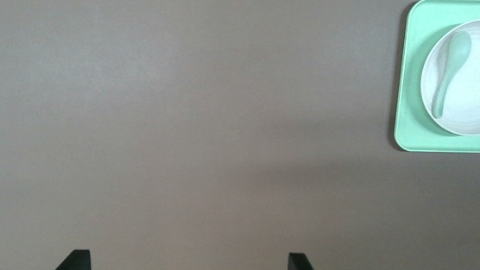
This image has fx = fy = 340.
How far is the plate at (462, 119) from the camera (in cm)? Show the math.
Physical span ≈ 17.8 cm
Edge pixels: (452, 29), (452, 132)
Span in pixels = 132 - 29 = 103 px
Distance from the camera = focal length · physical span / span in pixels = 340 · 17.8 / 103 = 58.8 cm
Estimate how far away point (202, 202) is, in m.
0.636
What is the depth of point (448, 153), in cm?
61.7
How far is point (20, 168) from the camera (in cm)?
62.8
